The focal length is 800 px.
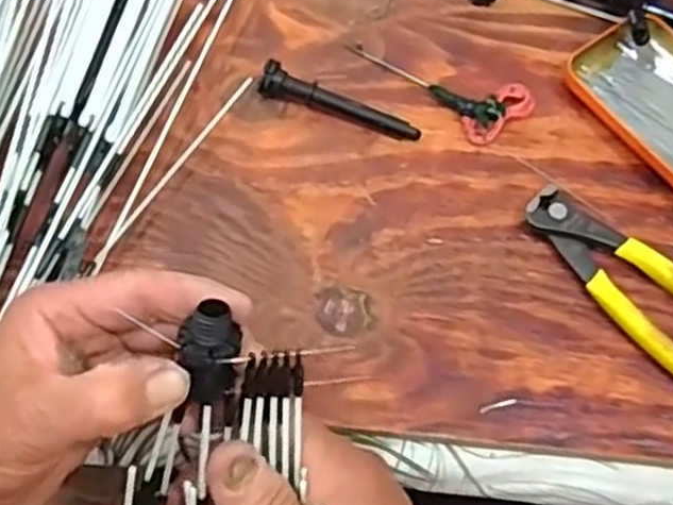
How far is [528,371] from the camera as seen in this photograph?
0.41m

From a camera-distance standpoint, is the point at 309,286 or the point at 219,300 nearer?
the point at 219,300

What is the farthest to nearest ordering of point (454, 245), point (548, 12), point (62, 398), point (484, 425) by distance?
point (548, 12)
point (454, 245)
point (484, 425)
point (62, 398)

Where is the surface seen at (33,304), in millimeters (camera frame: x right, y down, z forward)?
(-117, 20, 322)

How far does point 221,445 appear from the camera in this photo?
318mm

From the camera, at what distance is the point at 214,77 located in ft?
1.54

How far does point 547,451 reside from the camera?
39.4cm

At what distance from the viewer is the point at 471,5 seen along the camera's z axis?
0.50 metres

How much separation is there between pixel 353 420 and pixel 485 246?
0.12m

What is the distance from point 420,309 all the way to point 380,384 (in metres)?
0.04

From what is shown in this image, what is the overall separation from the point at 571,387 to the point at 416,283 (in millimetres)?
93

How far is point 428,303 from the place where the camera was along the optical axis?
0.42m

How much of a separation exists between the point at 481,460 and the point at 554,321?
0.08m

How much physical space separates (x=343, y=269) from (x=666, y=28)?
0.829 ft

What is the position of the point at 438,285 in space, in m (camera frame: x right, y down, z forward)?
(0.054, 0.017, 0.422)

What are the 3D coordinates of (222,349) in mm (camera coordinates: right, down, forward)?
(-42, 35, 303)

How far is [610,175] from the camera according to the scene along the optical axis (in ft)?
1.48

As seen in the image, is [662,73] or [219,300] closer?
[219,300]

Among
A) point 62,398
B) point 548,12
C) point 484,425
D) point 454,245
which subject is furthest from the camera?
point 548,12

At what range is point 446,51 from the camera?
487 mm

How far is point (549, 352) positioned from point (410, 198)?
110 mm

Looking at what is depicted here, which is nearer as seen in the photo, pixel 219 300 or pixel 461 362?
pixel 219 300

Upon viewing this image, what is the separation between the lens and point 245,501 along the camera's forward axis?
1.035 feet
